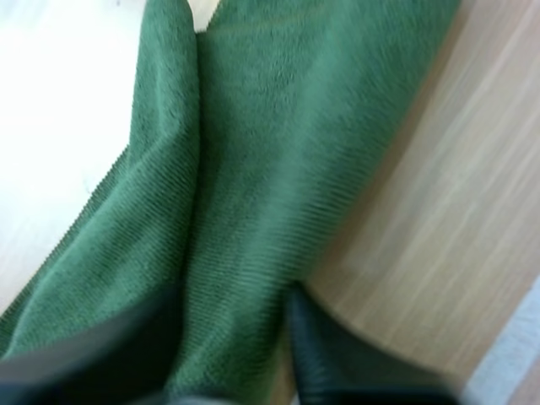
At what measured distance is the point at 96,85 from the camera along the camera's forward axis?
0.834 ft

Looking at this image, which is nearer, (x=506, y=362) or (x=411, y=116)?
(x=506, y=362)

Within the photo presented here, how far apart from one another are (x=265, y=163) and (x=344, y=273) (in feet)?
0.195

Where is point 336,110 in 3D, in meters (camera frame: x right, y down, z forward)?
(0.024, -0.037, 0.126)

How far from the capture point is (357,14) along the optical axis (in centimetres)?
13.0

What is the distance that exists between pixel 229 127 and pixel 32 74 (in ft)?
0.870

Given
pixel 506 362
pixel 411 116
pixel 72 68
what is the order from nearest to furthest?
1. pixel 506 362
2. pixel 411 116
3. pixel 72 68

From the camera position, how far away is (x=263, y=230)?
0.435ft

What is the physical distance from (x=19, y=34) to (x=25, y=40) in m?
0.018

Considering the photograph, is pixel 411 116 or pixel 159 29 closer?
pixel 411 116

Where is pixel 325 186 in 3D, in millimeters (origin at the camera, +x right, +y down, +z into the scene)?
(19, -7, 122)

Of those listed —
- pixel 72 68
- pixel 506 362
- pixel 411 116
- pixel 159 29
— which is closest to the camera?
pixel 506 362

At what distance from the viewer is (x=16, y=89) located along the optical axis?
313mm

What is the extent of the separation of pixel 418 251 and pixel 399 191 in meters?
0.026

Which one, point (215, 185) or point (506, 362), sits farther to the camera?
point (215, 185)

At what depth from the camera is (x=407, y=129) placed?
0.142 m

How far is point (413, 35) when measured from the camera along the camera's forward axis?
4.78 inches

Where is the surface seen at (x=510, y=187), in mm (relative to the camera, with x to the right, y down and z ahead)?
(88, -7, 120)

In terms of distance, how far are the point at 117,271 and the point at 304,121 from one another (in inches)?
4.29

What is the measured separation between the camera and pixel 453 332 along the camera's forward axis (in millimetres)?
118

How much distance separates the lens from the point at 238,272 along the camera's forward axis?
13.4 cm

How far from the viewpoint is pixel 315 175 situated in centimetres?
12.4

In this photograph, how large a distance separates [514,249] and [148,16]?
0.669ft
